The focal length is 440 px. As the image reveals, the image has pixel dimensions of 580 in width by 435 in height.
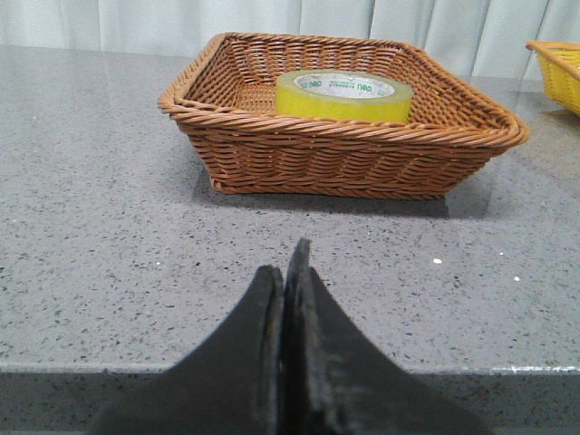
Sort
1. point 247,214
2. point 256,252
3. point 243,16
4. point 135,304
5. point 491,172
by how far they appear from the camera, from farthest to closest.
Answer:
point 243,16 → point 491,172 → point 247,214 → point 256,252 → point 135,304

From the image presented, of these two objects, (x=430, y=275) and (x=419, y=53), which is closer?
(x=430, y=275)

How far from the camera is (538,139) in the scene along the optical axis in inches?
18.46

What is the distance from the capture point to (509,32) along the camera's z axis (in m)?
0.738

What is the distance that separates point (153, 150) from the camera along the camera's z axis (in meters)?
0.376

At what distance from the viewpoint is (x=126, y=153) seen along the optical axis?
0.366 meters

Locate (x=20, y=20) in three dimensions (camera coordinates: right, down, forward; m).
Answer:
(-0.419, -0.274, 0.693)

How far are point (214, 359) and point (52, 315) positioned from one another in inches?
6.52

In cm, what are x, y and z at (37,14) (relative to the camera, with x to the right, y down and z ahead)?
(-39.0, -28.1, 69.0)

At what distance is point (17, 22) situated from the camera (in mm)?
695

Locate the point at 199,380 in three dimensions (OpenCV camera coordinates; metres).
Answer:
(-0.013, 0.025, 0.062)

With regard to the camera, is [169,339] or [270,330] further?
[169,339]

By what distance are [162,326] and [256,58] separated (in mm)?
423

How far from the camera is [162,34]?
2.339ft

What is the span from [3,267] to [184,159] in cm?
16.2

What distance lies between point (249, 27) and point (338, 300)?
60.3cm

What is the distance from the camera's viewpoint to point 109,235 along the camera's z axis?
10.22 inches

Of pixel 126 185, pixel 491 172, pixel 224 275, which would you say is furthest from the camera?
pixel 491 172

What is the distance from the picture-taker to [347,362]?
0.220ft

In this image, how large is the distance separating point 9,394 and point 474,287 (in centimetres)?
22.0

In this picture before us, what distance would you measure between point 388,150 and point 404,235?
0.178 feet

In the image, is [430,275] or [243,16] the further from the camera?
[243,16]

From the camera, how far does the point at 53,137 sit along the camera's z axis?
38.6 cm
